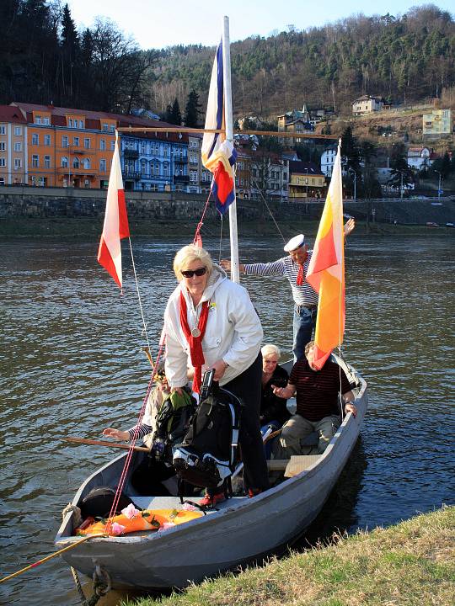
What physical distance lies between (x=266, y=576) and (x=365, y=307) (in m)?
20.6

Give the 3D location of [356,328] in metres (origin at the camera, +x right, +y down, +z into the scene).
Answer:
(3.85, 0.77, 20.80)

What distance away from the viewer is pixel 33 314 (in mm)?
23078

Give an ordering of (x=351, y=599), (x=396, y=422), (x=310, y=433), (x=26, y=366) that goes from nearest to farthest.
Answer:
(x=351, y=599), (x=310, y=433), (x=396, y=422), (x=26, y=366)

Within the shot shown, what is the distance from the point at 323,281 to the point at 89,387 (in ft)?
21.0

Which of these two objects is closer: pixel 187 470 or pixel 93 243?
pixel 187 470

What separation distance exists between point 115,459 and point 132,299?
20301mm

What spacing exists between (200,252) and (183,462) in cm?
186

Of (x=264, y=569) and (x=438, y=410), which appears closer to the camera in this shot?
(x=264, y=569)

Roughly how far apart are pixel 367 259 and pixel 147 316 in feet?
96.6

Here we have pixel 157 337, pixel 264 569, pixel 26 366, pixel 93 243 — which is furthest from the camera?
pixel 93 243

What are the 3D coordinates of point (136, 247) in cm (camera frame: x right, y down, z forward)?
(-758, -457, 5784)

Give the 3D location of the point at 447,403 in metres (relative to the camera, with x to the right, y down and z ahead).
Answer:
(4.09, 1.87, 12.95)

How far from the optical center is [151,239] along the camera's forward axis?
6950 centimetres

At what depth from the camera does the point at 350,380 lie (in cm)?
1091

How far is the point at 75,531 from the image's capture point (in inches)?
249

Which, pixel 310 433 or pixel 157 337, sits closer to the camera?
pixel 310 433

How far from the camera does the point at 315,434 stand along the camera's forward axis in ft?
29.4

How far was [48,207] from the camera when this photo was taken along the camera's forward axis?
72750mm

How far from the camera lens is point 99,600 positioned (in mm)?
6570

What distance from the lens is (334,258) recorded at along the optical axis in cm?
931

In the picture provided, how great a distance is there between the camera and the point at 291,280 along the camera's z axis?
11.1 metres

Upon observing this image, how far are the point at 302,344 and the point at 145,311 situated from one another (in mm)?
14092
